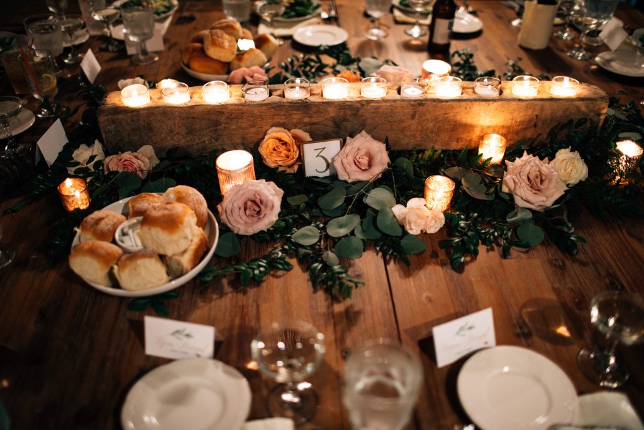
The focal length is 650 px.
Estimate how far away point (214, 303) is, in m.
0.910
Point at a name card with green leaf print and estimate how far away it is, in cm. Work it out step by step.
Position in the image: (463, 337)
Opposite edges: (436, 351), (493, 320)
Span in the image = sqrt((493 - 436)^2 + (351 - 320)^2) = 65 px
Actual span ≈ 8.3 cm
Depth = focal length * actual span / span in the image = 650 * 8.3 / 65 = 83.0 cm
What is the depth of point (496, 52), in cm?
155.0
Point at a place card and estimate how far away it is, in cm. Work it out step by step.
Position in the image: (178, 339)
Opposite edges: (144, 333), (214, 344)
Span in the image = sqrt((214 - 144)^2 + (344 - 333)^2) = 71 px
Actual span ≈ 8.8 cm
Depth = focal length * actual span / span in the image = 650 * 8.8 / 71 = 80.6 cm
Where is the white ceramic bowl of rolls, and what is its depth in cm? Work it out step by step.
Position in the image: (159, 238)
Opposite edges: (70, 266), (216, 221)
Span in the image = sqrt((216 - 70)^2 + (266 - 221)^2) = 153 px
Actual span ≈ 20.5 cm
Depth = focal length * actual span / span in the image = 650 * 20.5 / 153 = 87.1 cm
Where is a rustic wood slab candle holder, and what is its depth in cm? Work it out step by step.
Position in the image: (345, 119)
Opposite edges: (102, 124), (604, 112)
Span in the image = sqrt((604 - 102)^2 + (124 - 112)^2) = 502 px
Actual span ≈ 85.8 cm
Depth = focal length * actual span / span in the image = 650 * 85.8 / 502 = 111.1 cm
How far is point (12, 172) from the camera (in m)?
1.124
